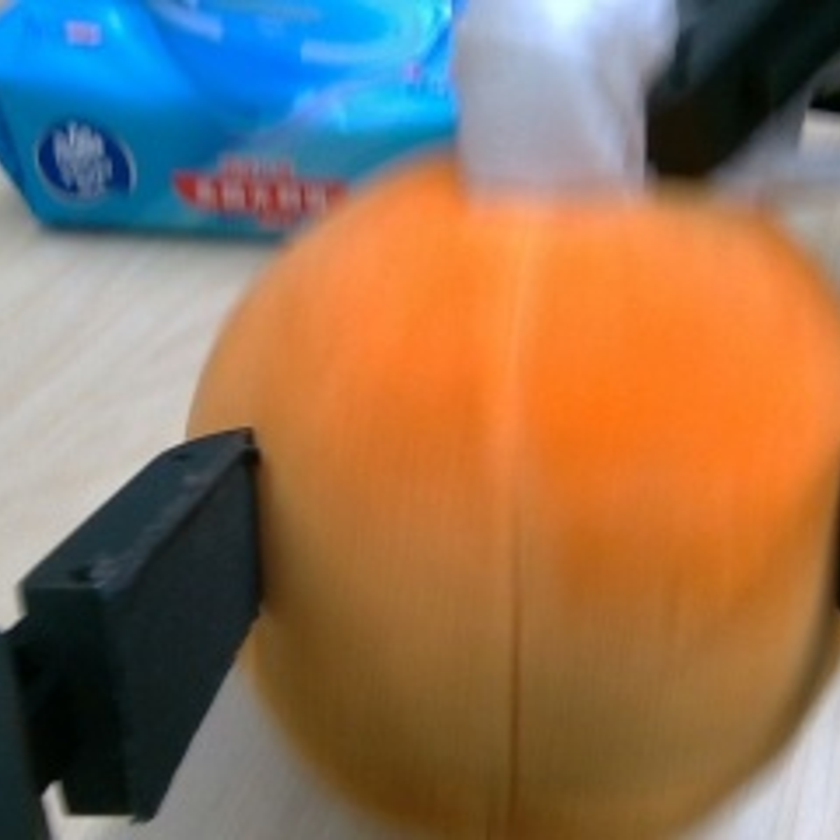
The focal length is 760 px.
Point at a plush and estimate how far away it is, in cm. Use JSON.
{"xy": [558, 386], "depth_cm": 7.6}
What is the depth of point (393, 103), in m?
0.250
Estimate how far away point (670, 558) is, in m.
0.074
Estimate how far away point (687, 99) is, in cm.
10.3
